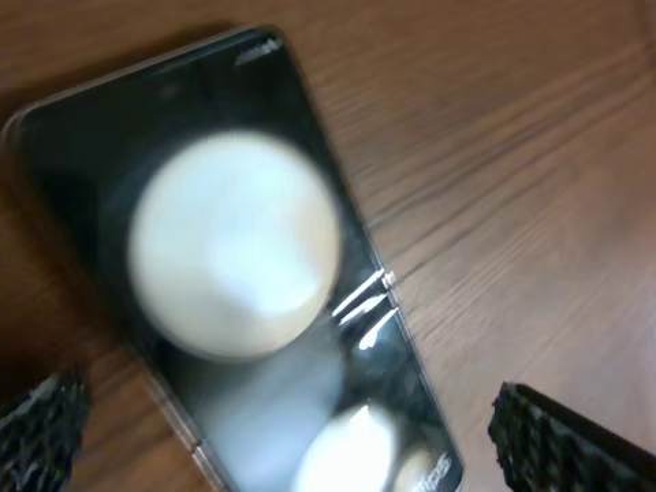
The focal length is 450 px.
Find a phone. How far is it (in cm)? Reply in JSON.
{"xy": [234, 260], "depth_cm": 11.2}
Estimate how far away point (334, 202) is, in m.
0.127
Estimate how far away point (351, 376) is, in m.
0.134
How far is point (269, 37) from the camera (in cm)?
11.6
